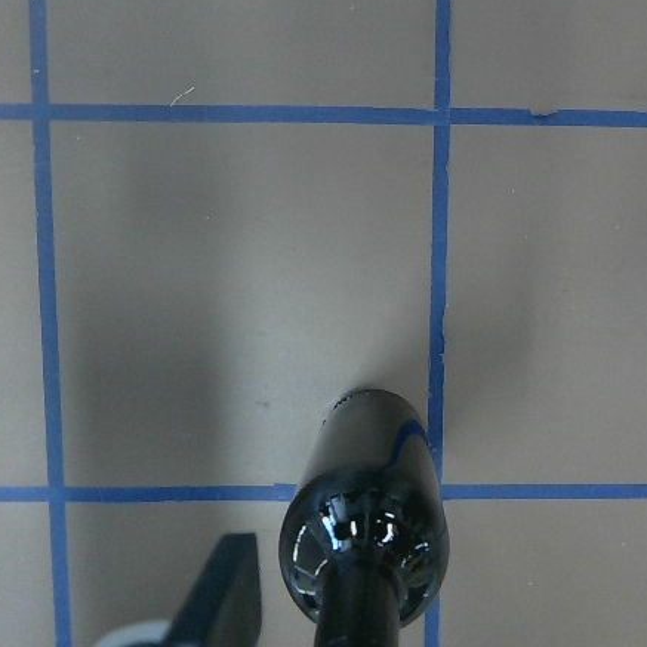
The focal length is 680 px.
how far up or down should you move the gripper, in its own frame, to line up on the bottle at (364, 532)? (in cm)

Down 4.6 centimetres

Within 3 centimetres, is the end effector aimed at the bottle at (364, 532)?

No

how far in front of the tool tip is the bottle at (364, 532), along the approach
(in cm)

About 10.7 centimetres

